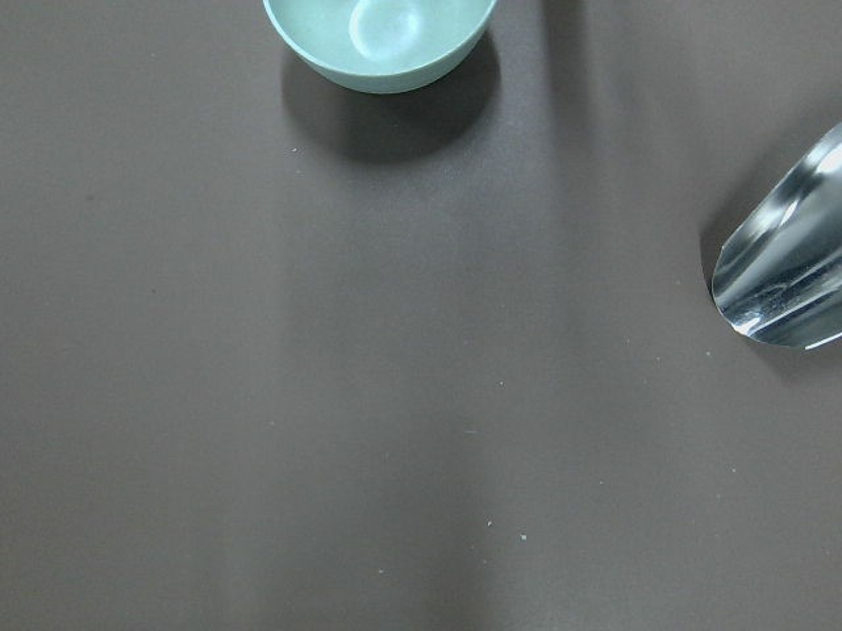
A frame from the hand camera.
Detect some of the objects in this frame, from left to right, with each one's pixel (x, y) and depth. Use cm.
- light green bowl: [380, 46], 37.8 cm
- shiny metal scoop: [776, 279], 32.5 cm

